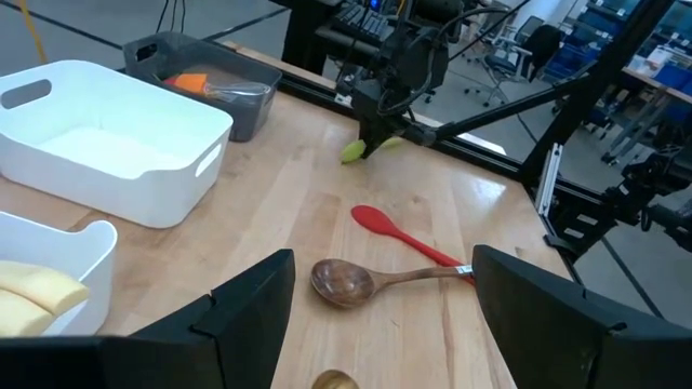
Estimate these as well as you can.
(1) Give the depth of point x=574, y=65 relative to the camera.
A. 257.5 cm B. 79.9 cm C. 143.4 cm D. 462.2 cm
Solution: D. 462.2 cm
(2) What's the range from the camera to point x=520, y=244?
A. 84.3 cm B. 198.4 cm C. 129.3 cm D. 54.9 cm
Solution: D. 54.9 cm
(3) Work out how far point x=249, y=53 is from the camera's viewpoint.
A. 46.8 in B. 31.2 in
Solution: B. 31.2 in
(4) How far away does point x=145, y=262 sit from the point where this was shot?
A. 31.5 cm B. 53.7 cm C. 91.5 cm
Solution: A. 31.5 cm
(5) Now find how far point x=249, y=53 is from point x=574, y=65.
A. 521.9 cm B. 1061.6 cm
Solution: A. 521.9 cm
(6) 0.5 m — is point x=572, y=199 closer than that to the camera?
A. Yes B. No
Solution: B. No
